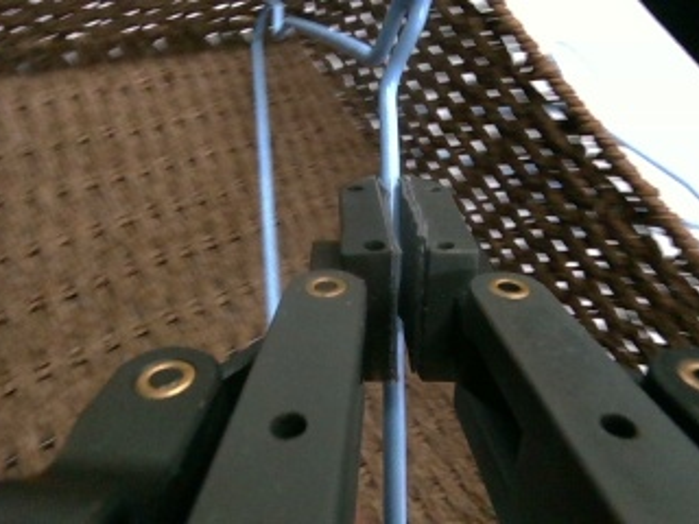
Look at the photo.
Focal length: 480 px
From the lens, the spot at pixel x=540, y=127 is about 0.202 m away.
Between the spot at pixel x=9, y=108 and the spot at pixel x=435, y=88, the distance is 0.205 m.
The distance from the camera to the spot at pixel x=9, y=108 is 0.224 m.
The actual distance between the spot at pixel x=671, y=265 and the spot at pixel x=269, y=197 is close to 0.185 m.
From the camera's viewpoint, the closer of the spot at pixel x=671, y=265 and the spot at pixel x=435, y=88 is the spot at pixel x=671, y=265.
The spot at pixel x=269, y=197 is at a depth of 0.253 m.
